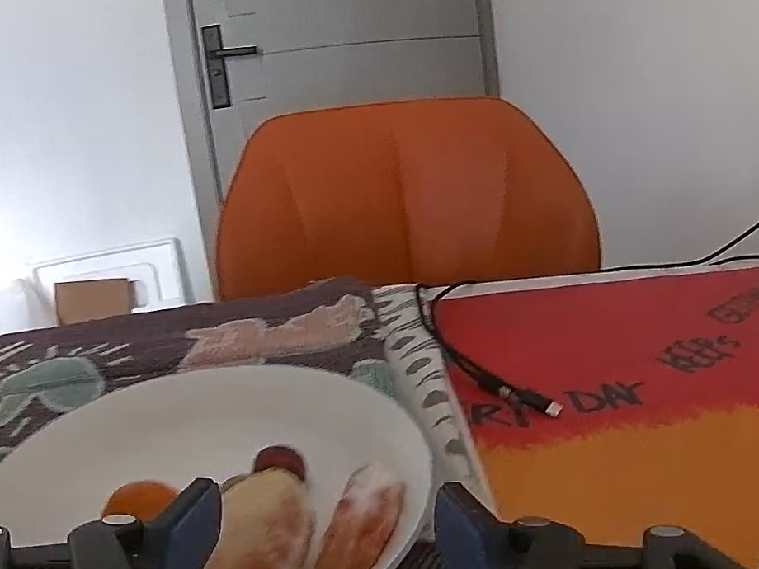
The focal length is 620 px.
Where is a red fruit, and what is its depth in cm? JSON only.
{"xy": [275, 453], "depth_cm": 28.0}
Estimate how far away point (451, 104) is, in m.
0.78
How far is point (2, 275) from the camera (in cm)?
171.2
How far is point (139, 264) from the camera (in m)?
1.70
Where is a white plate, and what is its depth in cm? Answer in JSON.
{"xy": [202, 424], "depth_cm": 32.0}
